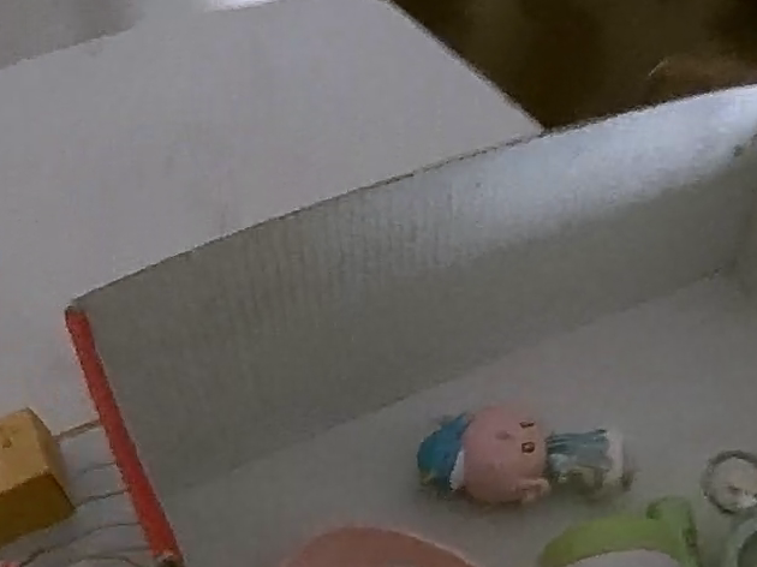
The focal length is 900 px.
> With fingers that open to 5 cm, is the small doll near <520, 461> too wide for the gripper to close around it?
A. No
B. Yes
A
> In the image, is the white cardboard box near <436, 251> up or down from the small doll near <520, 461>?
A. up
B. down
A
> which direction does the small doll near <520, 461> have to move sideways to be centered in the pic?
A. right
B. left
B
